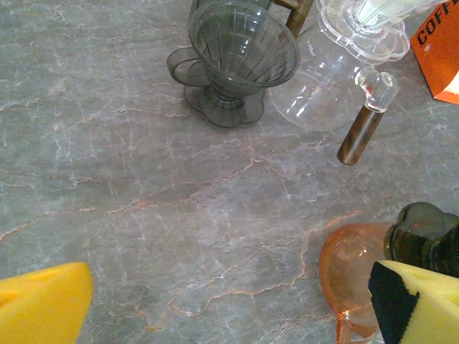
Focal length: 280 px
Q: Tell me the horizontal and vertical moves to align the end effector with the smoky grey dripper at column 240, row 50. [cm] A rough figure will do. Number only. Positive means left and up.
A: (-1, 6)
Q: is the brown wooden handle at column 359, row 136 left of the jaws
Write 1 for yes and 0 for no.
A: 0
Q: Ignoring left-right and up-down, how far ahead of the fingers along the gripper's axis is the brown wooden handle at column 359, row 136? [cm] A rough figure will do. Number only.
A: 19
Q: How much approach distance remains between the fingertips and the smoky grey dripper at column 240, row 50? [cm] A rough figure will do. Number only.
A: 25
